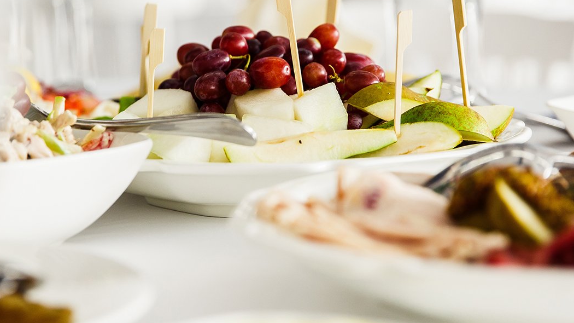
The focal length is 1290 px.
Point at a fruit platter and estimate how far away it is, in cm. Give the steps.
Pixel: (301, 117)
Endpoints: (116, 117), (511, 110)
Span in pixels = √((511 - 116)² + (117 - 110)²) = 395 px
Actual span ≈ 27.8 cm
Depth = focal length × actual span / span in pixels = 1290 × 27.8 / 395 = 90.8 cm
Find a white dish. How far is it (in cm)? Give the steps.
Pixel: (247, 179)
Endpoints: (128, 190), (530, 134)
Span in pixels = √((530 - 128)² + (190 - 134)²) = 406 px
Actual span ≈ 26.4 cm
Depth = focal length × actual span / span in pixels = 1290 × 26.4 / 406 = 83.9 cm
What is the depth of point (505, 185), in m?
0.68
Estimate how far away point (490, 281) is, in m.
0.61
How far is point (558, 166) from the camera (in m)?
0.78
